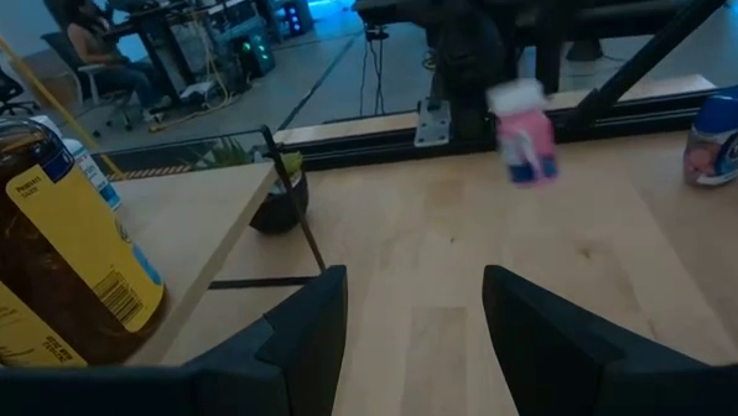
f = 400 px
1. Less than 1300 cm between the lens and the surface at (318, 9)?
yes
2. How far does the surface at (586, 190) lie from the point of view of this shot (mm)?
About 450 mm.
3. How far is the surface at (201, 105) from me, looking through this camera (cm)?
Maybe 422.2 cm.
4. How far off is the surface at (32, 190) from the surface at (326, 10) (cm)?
~588.4 cm
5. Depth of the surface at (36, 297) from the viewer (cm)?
16.1 cm from the camera.
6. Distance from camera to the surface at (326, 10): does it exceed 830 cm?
no
